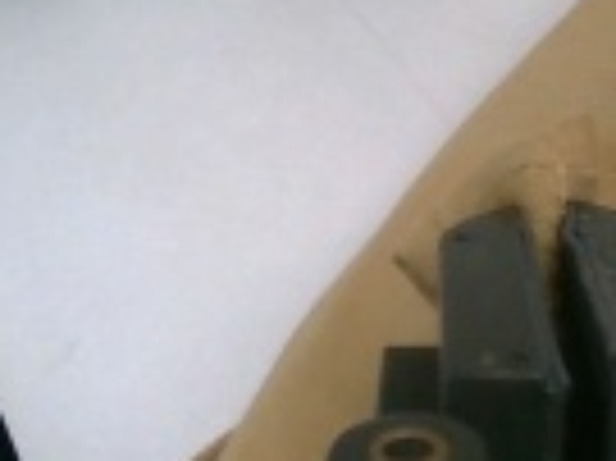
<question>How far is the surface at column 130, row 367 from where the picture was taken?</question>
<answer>20.3 centimetres.</answer>
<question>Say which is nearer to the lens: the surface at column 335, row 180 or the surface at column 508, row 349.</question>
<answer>The surface at column 508, row 349.</answer>
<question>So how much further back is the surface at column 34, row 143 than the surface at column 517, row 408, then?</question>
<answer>16.3 centimetres.</answer>
